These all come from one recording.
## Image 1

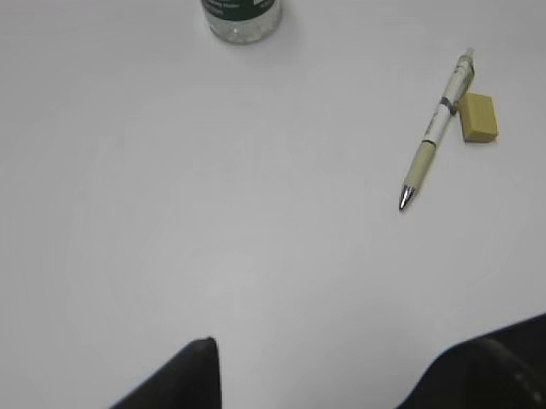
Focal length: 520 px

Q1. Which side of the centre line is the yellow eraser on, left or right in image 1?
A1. Right

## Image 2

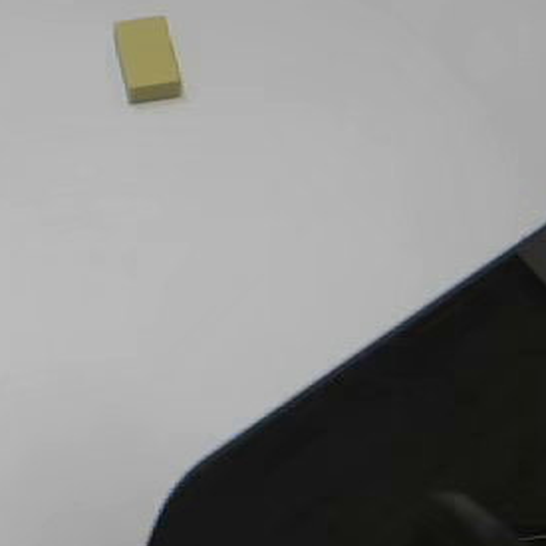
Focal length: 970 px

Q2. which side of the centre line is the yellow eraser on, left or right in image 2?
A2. Left

